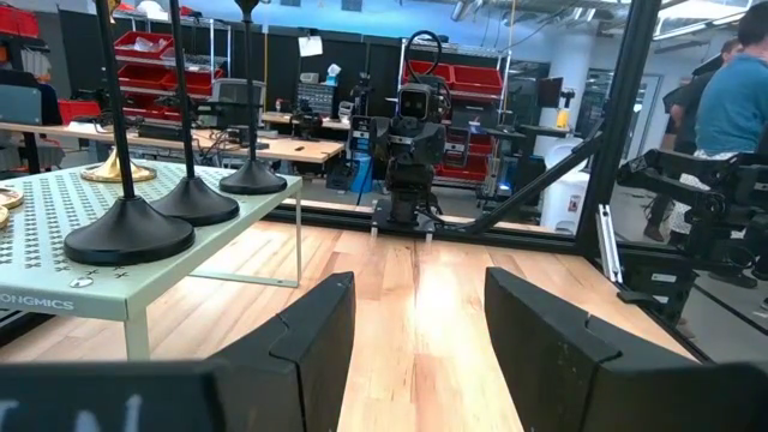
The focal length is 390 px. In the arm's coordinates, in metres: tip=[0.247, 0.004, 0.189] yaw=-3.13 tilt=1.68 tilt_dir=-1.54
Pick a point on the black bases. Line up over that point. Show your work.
Black bases: at (127, 231)
Where the gripper would land: below the picture
Error right in the picture ≈ -0.156 m
Error up in the picture ≈ 0.109 m
Picture right, in the arm's axes = (cos(yaw), sin(yaw)) = (cos(-3.13), sin(-3.13)) = (-1.000, -0.012)
Picture up, in the arm's axes = (-sin(yaw), cos(yaw)) = (0.012, -1.000)
Move = error right × picture right + error up × picture up = -0.156 × (-1.000, -0.012) + 0.109 × (0.012, -1.000) = (0.157, -0.107) m
New position = tip + move = (0.247, 0.004) + (0.157, -0.107) = (0.404, -0.103) m
Length of the move = √(0.157² + (-0.107)²) = 0.190 m
Lined up before the move (within 0.02 m)? 0.190 ≥ 0.02, so no
